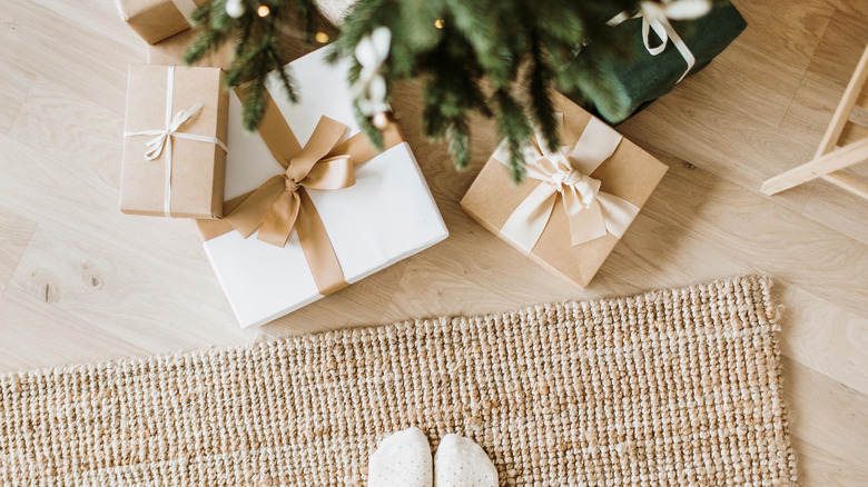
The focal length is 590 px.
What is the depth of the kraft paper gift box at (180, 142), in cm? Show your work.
Opposite edges: (174, 66), (174, 217)
Real size ~ 21.0 cm
Size in the image = 217 - 66 = 151 px
Distance from the camera = focal length * real size / size in the image = 590 * 21.0 / 151 = 82.1 cm
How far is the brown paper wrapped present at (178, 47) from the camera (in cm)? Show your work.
Opposite edges: (147, 46), (233, 52)
Real size ~ 13.4 cm
Size in the image = sqrt((233 - 147)**2 + (52 - 46)**2) = 86 px
Distance from the camera = focal length * real size / size in the image = 590 * 13.4 / 86 = 91.9 cm
